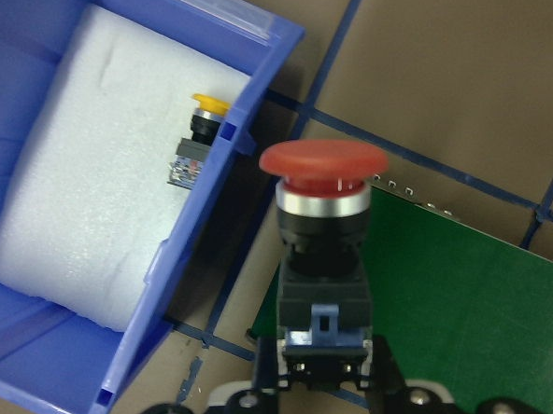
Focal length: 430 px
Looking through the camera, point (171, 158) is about 373 mm away.
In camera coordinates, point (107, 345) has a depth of 371 mm.
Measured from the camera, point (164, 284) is 279 mm away.
